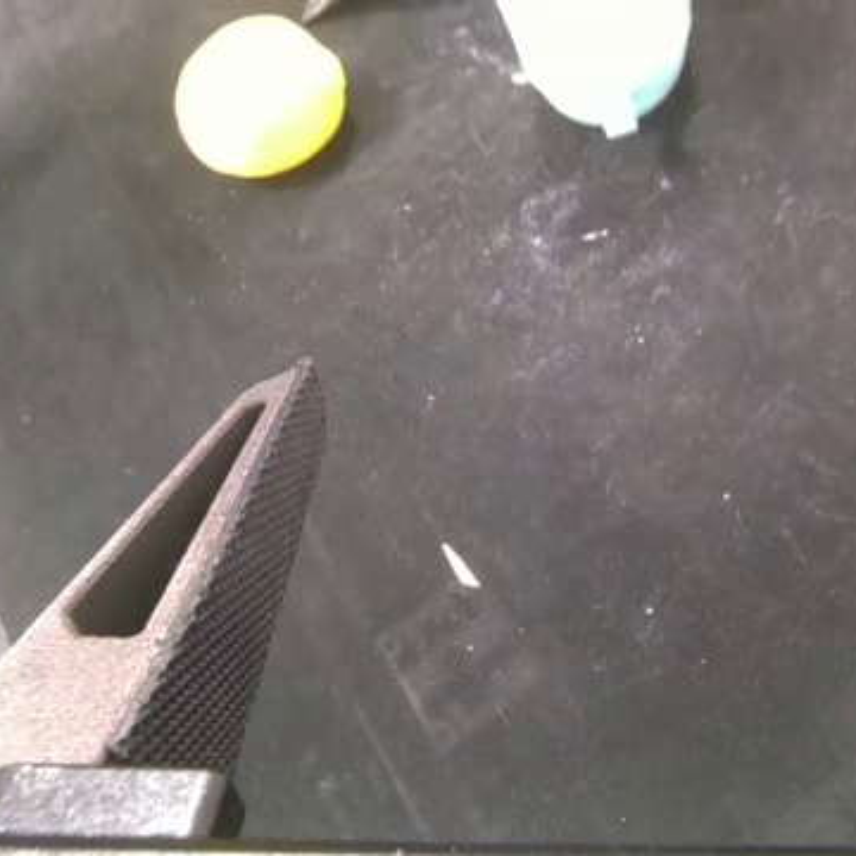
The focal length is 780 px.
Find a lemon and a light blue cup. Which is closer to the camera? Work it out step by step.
Lemon: pixel (260, 86), depth: about 36.0 cm
Light blue cup: pixel (600, 46), depth: about 30.6 cm
Depths: 30.6 < 36.0
Answer: light blue cup
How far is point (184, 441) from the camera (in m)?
0.357
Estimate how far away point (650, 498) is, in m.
0.286
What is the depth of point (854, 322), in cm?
28.5
